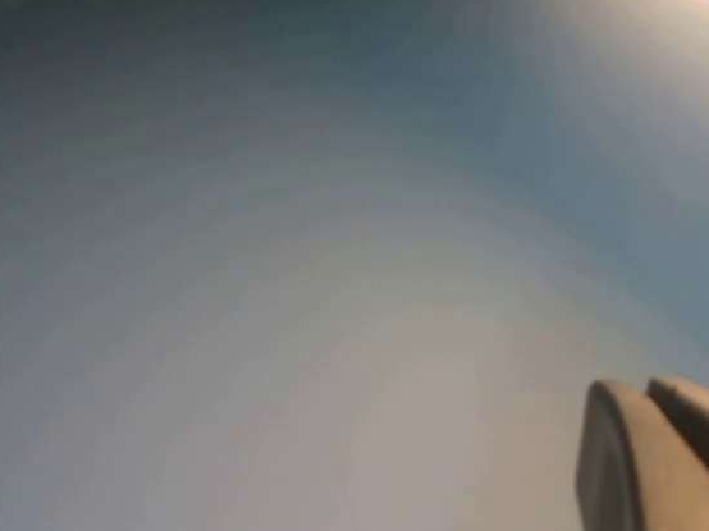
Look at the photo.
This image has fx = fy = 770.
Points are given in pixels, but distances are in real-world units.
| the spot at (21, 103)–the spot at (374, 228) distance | 49.5 centimeters |
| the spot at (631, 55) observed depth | 115.1 centimeters |
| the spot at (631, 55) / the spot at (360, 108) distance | 41.0 centimeters |
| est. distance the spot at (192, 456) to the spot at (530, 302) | 42.2 centimeters |
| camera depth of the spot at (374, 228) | 95.7 centimeters |
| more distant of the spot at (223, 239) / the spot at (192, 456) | The spot at (223, 239) |
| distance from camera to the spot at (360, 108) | 107.4 centimeters |
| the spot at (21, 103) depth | 103.0 centimeters |
